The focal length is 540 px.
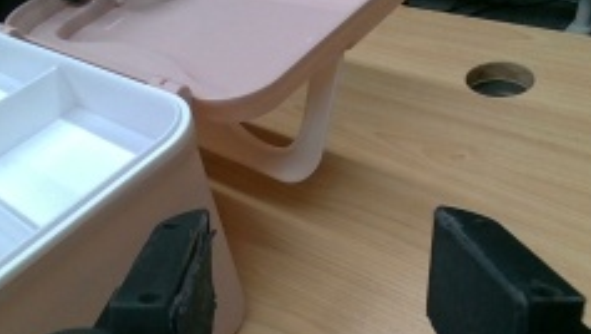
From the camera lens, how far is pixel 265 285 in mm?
307

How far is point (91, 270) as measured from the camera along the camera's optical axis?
0.187 metres

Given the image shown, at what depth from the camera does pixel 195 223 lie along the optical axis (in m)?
0.092

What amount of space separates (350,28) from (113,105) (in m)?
0.123

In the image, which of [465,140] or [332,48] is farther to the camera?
[465,140]

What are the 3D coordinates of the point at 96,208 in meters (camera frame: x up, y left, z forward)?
(-0.014, 0.067, 0.179)

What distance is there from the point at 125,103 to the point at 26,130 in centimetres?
5.9

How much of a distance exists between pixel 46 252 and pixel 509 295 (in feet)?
0.481

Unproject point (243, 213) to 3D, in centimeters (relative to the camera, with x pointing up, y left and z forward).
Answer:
(-3.1, 3.5, 35.6)

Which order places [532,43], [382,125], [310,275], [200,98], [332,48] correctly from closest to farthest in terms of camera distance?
[200,98], [332,48], [310,275], [382,125], [532,43]

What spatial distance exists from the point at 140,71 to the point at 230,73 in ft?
0.151

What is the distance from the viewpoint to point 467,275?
8.3 cm

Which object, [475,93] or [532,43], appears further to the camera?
[532,43]

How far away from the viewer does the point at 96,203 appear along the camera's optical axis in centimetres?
17.9

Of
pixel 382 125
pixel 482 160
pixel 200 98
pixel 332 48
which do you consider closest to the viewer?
pixel 200 98

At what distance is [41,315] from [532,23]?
1.835 metres

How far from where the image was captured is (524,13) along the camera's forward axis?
5.905 ft

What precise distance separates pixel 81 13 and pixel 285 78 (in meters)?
0.177

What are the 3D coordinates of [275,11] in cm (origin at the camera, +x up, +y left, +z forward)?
(9.2, 1.2, 33.1)

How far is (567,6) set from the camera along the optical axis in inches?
70.39

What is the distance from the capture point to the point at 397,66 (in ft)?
1.516

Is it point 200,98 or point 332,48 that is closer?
point 200,98

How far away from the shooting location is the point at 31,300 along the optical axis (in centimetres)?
17.1
